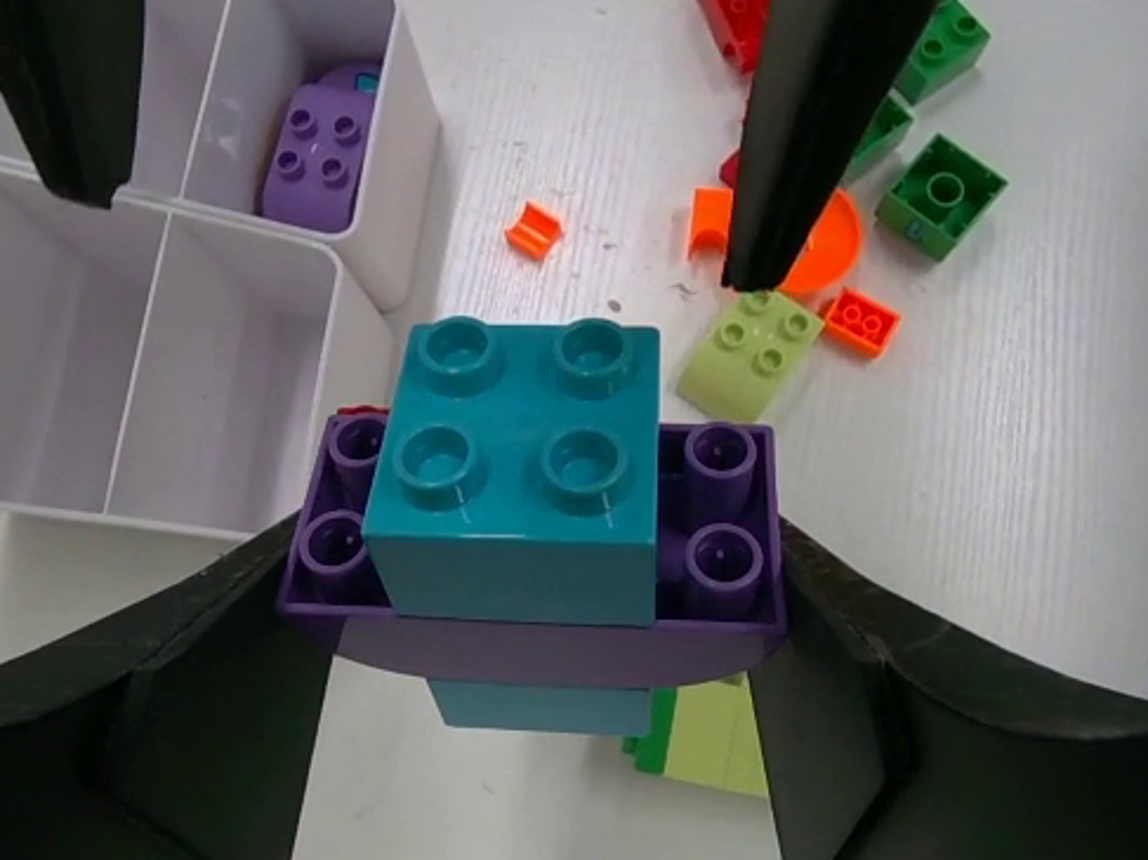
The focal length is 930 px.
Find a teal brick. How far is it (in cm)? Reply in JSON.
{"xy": [512, 498], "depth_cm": 10.1}
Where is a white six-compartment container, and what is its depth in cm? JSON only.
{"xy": [142, 361], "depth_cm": 26.3}
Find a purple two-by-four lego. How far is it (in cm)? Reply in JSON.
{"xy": [309, 192], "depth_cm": 31.2}
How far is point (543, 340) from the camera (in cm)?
11.5
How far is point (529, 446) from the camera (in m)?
0.105
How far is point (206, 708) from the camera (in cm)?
9.4
